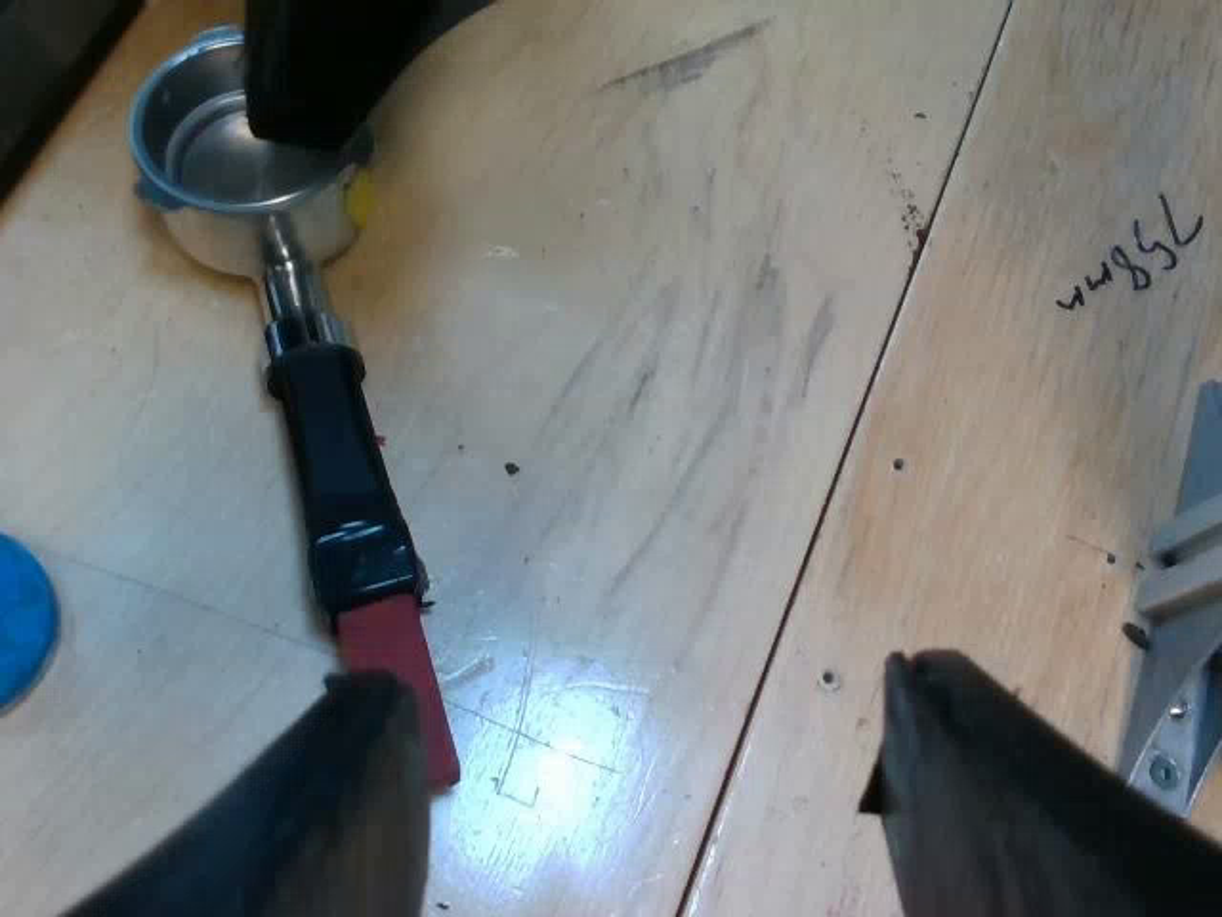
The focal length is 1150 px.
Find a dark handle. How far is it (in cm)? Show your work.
Position in the image: (363, 553)
Edges: (299, 491), (384, 466)
Apparent span = sqrt((384 - 299)^2 + (491 - 466)^2) = 89 px
Physical span ≈ 2.1 cm
Distance from the camera = focal length * physical span / apparent span = 1150 * 2.1 / 89 = 27.1 cm
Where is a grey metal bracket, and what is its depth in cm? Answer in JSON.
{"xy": [1173, 730], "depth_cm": 32.5}
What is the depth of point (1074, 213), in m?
0.390
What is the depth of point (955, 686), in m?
0.105
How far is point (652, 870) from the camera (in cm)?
29.6
